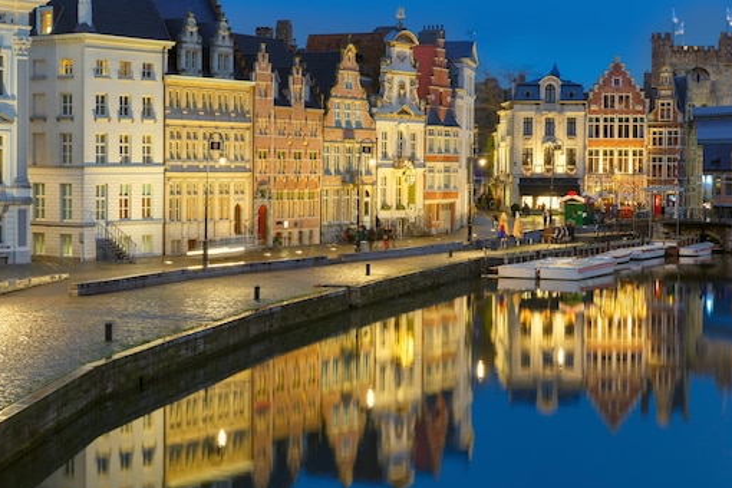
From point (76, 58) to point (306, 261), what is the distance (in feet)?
37.3

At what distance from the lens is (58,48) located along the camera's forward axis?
185ft

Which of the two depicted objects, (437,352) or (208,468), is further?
(437,352)

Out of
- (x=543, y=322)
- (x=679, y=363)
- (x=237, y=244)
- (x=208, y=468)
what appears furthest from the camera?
(x=237, y=244)

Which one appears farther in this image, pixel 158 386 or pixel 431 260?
pixel 431 260

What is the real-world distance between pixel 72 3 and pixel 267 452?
99.5 ft

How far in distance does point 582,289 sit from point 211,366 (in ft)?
99.6

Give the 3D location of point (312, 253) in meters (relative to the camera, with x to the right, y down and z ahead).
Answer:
(-2.24, 0.39, 63.57)

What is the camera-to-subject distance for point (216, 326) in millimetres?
38419

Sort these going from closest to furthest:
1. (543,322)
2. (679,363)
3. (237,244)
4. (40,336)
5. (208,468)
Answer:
(208,468)
(40,336)
(679,363)
(543,322)
(237,244)

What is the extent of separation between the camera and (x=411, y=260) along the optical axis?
63.0m

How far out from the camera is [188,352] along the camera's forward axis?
1436 inches

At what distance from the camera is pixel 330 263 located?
5946 centimetres

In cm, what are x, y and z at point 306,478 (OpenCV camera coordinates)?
(-113, 446, 2902)

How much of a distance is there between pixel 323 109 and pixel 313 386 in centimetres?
3435

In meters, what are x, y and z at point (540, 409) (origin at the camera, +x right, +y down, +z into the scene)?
(4.17, 3.96, 36.60)

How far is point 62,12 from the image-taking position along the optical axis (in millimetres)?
56731

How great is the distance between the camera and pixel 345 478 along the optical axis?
2919 centimetres

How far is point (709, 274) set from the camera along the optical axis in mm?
73320

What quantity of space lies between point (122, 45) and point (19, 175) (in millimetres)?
7778

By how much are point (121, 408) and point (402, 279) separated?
2394cm

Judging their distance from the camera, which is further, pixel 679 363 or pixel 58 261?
pixel 58 261

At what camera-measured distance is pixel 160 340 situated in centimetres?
3528
